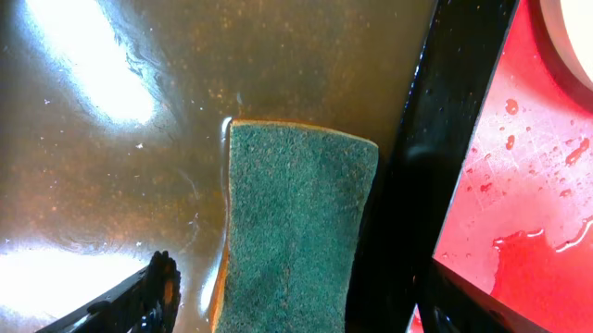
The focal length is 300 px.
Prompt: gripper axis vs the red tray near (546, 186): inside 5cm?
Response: no

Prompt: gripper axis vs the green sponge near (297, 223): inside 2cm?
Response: yes

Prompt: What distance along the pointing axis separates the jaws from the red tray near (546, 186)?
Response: 6.2cm

